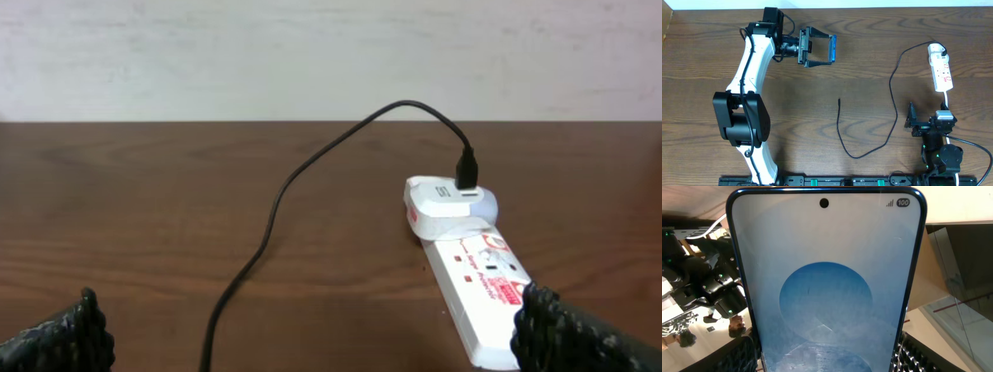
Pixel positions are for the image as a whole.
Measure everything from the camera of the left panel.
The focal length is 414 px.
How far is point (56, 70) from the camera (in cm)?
57.9
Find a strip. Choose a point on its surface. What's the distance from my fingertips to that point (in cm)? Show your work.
Where the fingertips would meet: pixel (304, 339), depth ~ 9.5 cm
Strip: pixel (481, 283), depth ~ 30.0 cm
Forward = object depth - fingertip depth = 30.0 - 9.5 = 20.5 cm
Right of the fingertips ~ 12.9 cm
Down from the fingertips ~ 3.6 cm
Straight-line distance = sqrt(forward**2 + right**2 + down**2) = sqrt(20.5**2 + 12.9**2 + 3.6**2) = 24.5 cm
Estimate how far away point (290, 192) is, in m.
0.45
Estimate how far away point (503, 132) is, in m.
0.59
